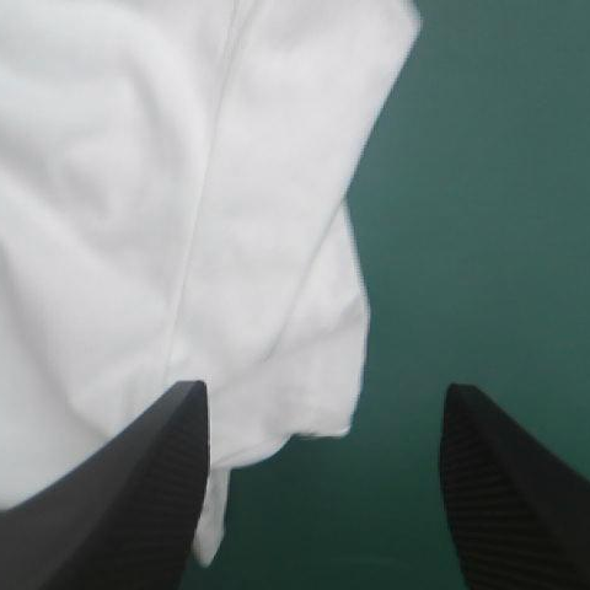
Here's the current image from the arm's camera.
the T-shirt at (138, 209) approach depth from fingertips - 14.6 cm.
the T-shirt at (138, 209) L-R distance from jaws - Left 7.9 cm.
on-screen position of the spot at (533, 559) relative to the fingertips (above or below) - Below.
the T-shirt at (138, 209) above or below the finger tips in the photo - Above.
